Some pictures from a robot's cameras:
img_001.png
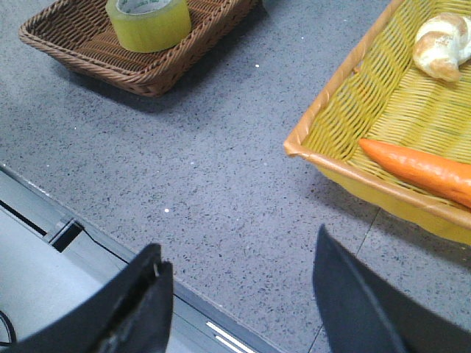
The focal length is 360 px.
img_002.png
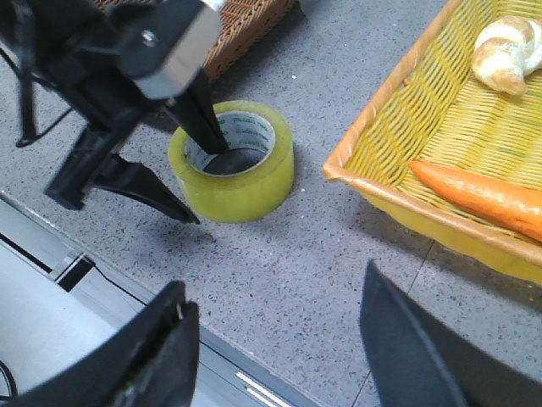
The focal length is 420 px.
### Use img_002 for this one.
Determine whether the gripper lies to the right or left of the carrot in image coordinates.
left

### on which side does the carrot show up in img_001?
right

